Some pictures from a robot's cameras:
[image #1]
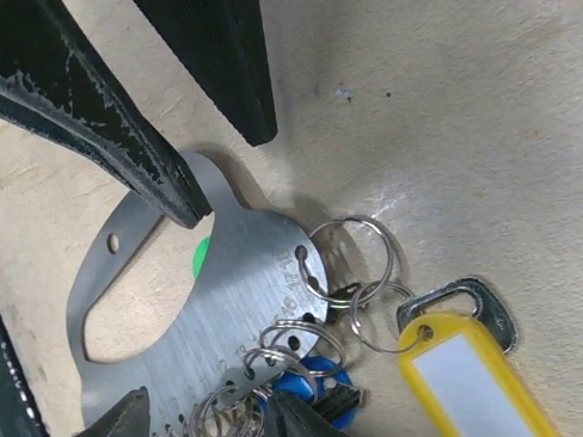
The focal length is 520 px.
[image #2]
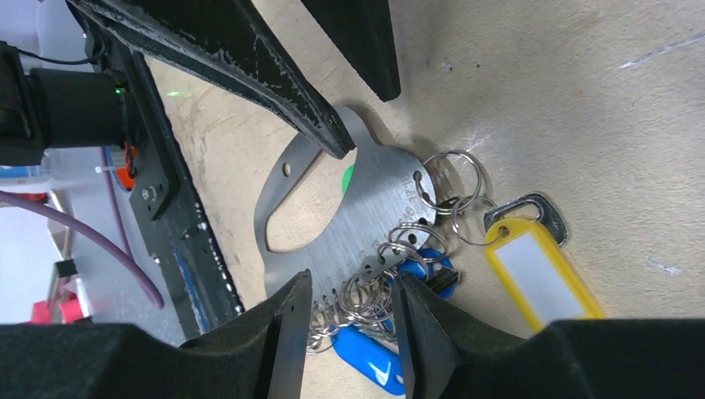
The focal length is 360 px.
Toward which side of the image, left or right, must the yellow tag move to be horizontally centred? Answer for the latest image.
left
